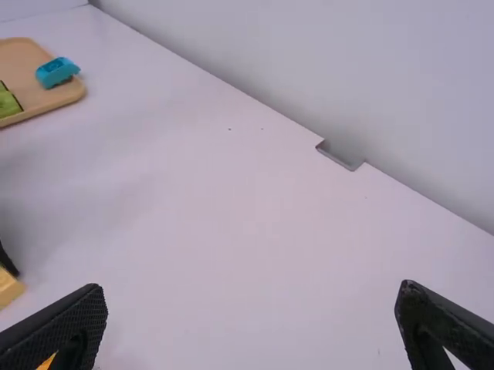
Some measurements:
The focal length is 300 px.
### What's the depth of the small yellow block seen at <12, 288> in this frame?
258 mm

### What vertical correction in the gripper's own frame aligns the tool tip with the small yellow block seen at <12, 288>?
down 117 mm

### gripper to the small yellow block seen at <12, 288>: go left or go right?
left

